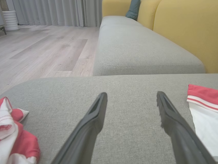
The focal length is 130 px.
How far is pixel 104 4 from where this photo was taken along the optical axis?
8.157 ft

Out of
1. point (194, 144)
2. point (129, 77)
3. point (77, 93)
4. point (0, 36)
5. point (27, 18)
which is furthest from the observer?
point (27, 18)

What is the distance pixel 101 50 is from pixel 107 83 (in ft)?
1.264

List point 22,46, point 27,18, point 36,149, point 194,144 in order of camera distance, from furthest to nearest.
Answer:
point 27,18 → point 22,46 → point 36,149 → point 194,144

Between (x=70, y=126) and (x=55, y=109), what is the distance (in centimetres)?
5.9

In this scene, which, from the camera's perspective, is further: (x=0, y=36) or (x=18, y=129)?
(x=0, y=36)

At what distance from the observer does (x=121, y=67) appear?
545 mm

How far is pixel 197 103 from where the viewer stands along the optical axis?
223 mm

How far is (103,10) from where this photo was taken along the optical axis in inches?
100.45

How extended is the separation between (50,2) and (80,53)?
2.388 m

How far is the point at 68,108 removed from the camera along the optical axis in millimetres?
265

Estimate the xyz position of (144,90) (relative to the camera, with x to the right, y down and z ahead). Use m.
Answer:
(0.087, 0.021, 0.303)

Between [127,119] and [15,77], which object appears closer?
[127,119]

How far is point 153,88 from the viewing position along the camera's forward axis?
309mm

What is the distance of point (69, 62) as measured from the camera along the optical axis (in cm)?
142.3

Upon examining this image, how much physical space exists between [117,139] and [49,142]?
0.102m

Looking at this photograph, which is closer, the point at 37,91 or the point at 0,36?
the point at 37,91

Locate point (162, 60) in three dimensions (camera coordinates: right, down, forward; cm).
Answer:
(25.0, -9.9, 55.8)

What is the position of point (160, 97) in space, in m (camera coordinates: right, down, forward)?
(0.039, 0.012, 0.091)

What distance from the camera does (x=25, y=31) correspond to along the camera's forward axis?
107.61 inches

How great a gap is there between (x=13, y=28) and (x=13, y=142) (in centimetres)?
333.7

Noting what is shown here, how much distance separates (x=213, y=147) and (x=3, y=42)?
2613mm

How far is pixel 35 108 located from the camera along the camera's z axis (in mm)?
275
